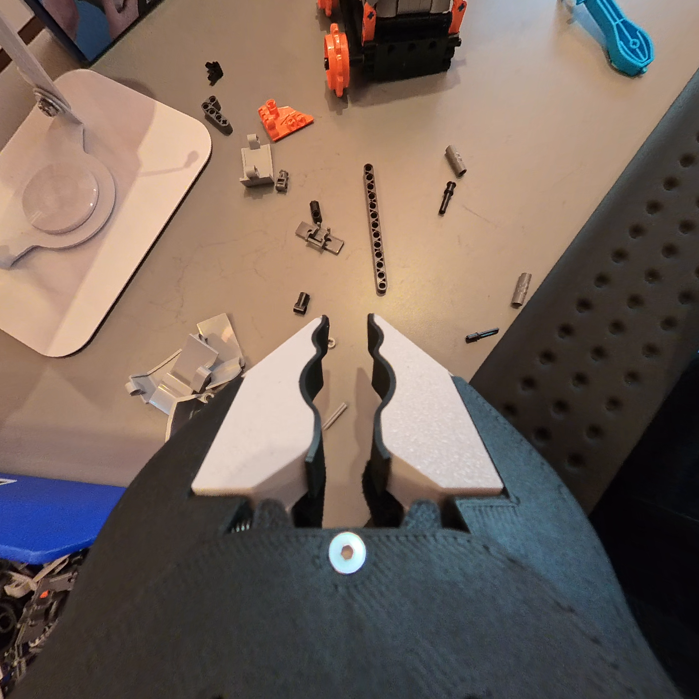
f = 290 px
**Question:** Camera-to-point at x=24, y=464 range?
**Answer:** 21.2cm.

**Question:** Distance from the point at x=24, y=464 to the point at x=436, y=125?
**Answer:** 40.0cm.

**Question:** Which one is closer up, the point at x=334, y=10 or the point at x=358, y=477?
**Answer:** The point at x=358, y=477.

